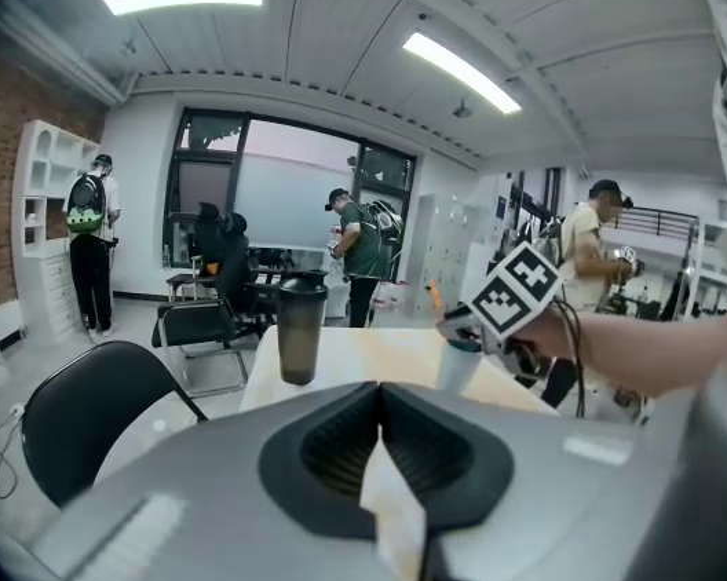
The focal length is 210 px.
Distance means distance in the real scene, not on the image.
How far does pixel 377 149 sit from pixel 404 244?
1623mm

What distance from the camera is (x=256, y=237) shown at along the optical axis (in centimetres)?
270.9

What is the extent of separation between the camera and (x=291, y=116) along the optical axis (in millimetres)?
2229

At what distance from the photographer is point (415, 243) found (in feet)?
10.134

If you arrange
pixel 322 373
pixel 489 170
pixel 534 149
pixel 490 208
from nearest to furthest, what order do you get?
pixel 322 373 < pixel 534 149 < pixel 489 170 < pixel 490 208

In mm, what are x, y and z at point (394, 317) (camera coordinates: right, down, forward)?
(454, 399, 3020)

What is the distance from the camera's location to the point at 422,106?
81.44 inches

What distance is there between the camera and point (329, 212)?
9.685 feet

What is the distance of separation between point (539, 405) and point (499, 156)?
4.070 meters

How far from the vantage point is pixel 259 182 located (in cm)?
248.0

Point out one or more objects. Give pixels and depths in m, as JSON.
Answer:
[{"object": "white cup", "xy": [459, 369], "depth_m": 0.349}]

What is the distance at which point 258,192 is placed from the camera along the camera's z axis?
2517 mm

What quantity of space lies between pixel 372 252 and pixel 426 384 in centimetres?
143.8

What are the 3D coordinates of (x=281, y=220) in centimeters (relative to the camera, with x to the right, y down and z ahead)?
(-117.0, -97.6, 275.6)

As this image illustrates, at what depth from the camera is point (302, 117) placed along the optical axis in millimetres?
2260

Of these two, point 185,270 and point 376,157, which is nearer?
point 185,270

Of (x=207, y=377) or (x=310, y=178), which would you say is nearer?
(x=207, y=377)

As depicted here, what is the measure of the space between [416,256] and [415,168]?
5.079 ft
